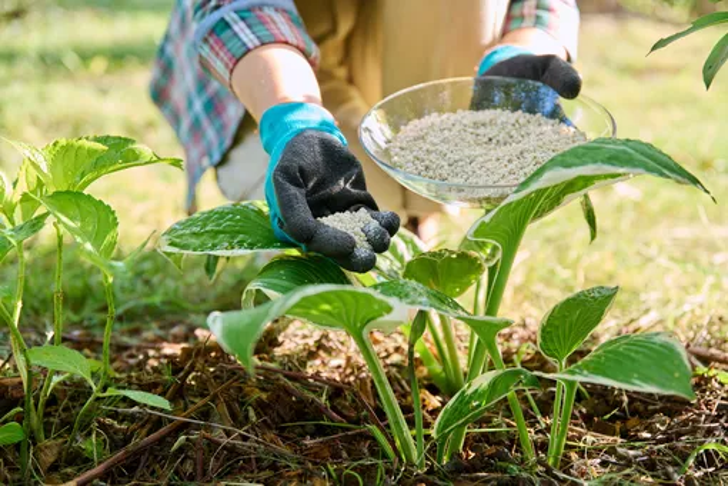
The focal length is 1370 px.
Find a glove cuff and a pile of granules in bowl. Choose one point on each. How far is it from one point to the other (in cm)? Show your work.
Glove cuff: pixel (294, 125), depth ≈ 130.7 cm
Pile of granules in bowl: pixel (480, 146), depth ≈ 131.8 cm
Offset across the image ≈ 17.9 cm
Depth offset = 131.8 − 130.7 = 1.1 cm
Straight-line distance = √(offset across the image² + depth offset²) = √(17.9² + 1.1²) = 17.9 cm
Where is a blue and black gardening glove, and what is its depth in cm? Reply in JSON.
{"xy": [319, 186], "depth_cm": 126.4}
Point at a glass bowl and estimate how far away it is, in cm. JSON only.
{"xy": [461, 100], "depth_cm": 146.2}
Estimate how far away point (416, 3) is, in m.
1.602
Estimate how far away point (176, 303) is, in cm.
175.8
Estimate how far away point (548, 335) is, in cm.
116.8
